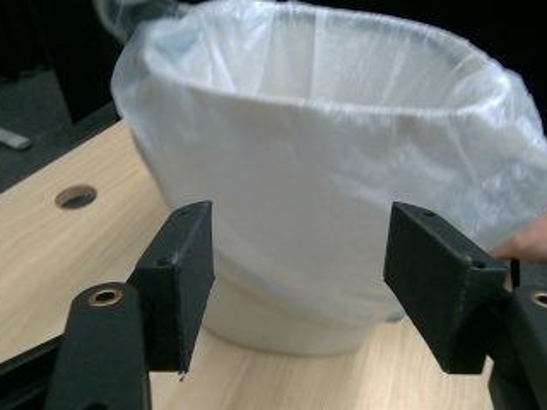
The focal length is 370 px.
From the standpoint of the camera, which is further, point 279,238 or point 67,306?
point 67,306

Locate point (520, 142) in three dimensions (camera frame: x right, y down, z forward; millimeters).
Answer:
(124, -31, 186)

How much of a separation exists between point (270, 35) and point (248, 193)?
0.560 ft

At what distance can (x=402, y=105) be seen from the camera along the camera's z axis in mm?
290

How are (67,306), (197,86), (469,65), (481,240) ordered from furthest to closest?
(67,306), (469,65), (481,240), (197,86)

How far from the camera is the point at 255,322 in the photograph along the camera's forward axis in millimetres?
298

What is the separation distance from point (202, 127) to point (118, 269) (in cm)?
26.2

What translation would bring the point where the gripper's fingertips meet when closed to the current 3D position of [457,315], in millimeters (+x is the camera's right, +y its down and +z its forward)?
(28, 16, -39)

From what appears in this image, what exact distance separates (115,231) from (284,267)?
27.8cm

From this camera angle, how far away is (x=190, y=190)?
207mm

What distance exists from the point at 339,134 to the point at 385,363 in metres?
0.244

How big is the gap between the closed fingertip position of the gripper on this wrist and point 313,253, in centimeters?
10.4

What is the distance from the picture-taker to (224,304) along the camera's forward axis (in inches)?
11.65

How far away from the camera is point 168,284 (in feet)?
0.228

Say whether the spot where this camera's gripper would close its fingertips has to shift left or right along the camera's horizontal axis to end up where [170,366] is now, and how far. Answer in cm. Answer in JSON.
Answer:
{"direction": "left", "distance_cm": 3.0}

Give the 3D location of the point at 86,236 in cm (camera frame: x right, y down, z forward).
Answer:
(-21.4, 3.6, 41.7)

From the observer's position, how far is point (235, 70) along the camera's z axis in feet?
0.966

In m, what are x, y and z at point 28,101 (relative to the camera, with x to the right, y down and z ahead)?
(-1.343, -0.566, 1.983)

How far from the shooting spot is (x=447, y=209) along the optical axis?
7.59 inches

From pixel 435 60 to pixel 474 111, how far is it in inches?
4.67

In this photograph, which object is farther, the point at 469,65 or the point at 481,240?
the point at 469,65

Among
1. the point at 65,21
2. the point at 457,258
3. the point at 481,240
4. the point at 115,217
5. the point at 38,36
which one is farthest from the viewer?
the point at 38,36

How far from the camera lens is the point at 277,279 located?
23.0 centimetres

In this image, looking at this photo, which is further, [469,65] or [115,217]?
[115,217]

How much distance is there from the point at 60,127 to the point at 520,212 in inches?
79.97

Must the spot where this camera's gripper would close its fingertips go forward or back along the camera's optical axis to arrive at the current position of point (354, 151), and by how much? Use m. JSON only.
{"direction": "forward", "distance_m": 0.064}

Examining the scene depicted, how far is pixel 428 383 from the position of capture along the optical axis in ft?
1.046
